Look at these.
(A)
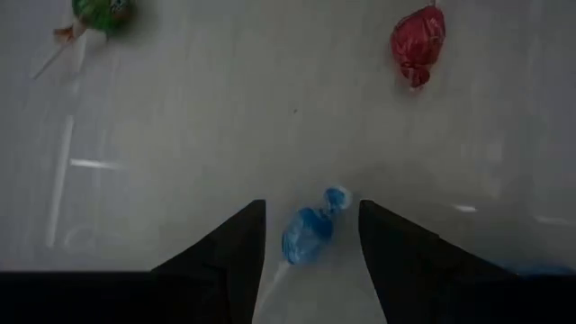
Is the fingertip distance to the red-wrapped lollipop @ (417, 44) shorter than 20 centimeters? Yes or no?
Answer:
Yes
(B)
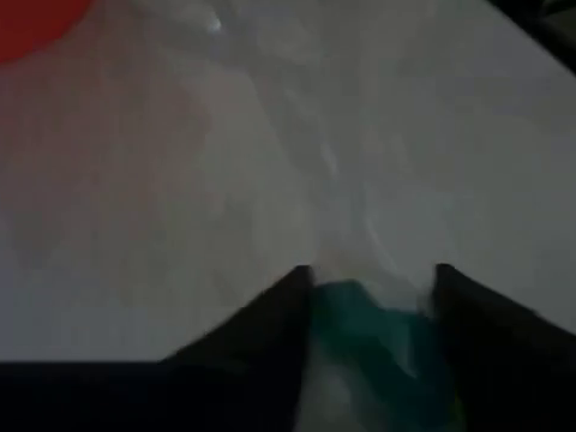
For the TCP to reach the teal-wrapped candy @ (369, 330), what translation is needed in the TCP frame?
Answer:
Left by 0.3 centimeters; down by 0.6 centimeters; back by 1.2 centimeters
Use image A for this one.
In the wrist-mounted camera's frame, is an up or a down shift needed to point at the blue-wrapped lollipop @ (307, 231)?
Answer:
Down
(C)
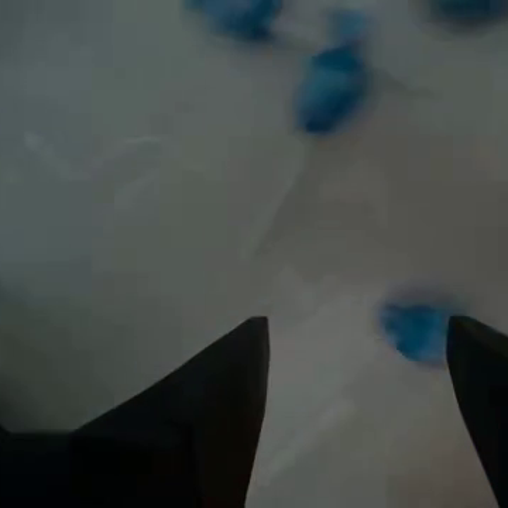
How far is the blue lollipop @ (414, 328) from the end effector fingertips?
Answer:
6.7 centimeters
